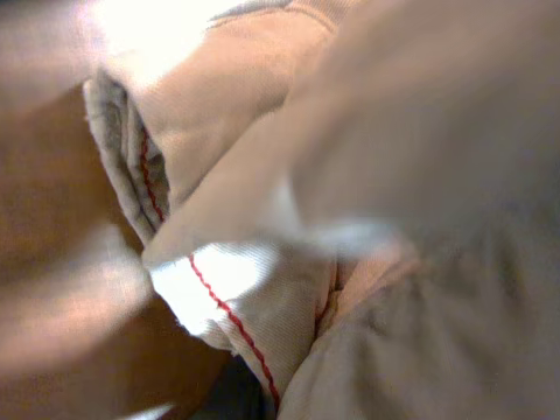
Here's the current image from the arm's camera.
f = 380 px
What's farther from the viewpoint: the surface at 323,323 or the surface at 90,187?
the surface at 323,323
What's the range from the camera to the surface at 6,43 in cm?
6.9 centimeters
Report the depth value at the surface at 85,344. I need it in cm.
8.2 centimeters
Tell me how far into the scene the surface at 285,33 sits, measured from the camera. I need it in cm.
9.3 centimeters
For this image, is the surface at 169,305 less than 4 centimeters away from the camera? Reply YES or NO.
NO
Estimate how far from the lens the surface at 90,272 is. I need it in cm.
8.0 centimeters
